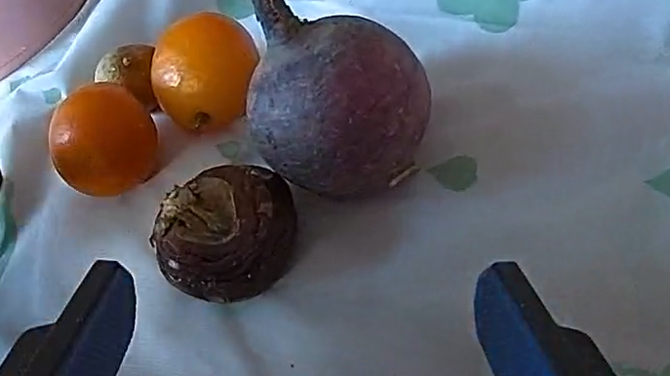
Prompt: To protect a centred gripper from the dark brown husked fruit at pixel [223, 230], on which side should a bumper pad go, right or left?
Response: left

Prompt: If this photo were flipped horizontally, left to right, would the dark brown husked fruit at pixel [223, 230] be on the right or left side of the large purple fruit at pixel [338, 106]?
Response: right

